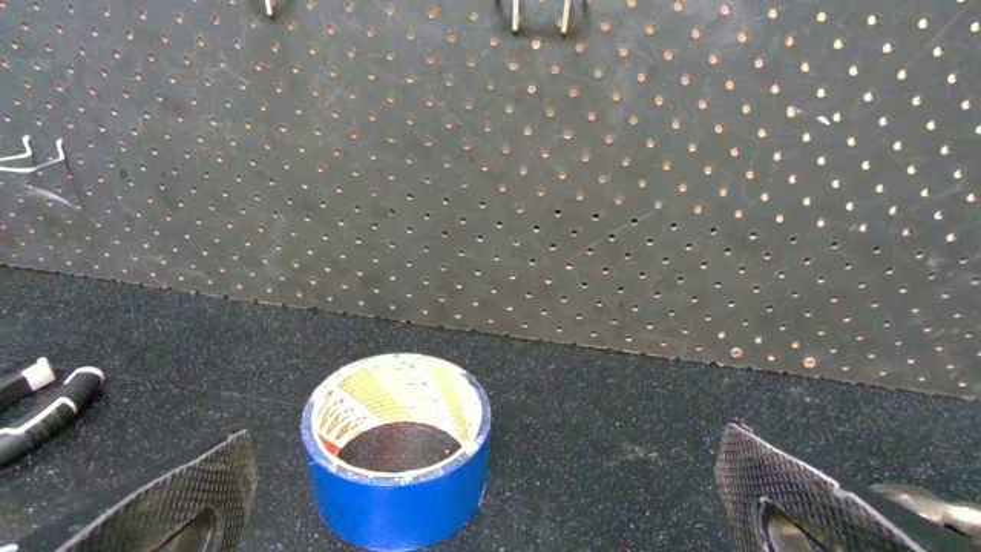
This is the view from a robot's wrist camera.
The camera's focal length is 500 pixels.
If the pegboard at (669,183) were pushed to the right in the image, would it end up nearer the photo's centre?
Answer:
no
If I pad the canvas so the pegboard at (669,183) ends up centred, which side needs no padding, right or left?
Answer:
left
